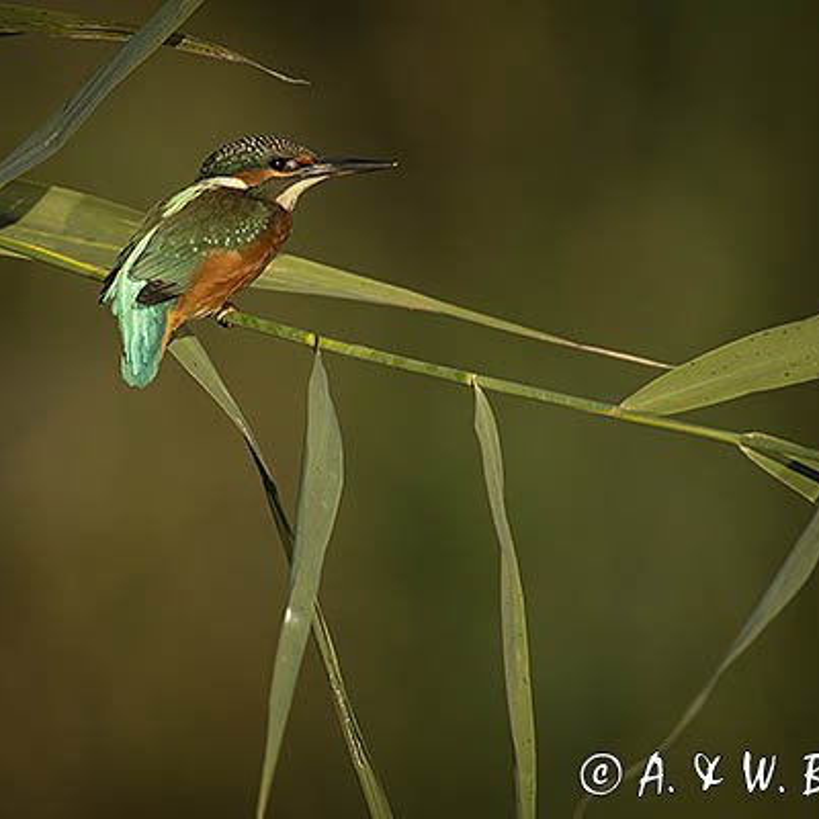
[INFO] depth to the narrow pointed leaf at (418, 302): 979 mm
[INFO] depth of the reed leaf at (777, 590): 828 mm
[INFO] estimated depth of the surface at (216, 254): 882 mm
[INFO] depth to the kingfisher at (211, 242): 883 mm
[INFO] the surface at (216, 254)–the narrow pointed leaf at (418, 302) distance: 131 mm
[INFO] the surface at (173, 236) z distance from camera: 886 mm
[INFO] depth to the surface at (791, 367): 973 mm
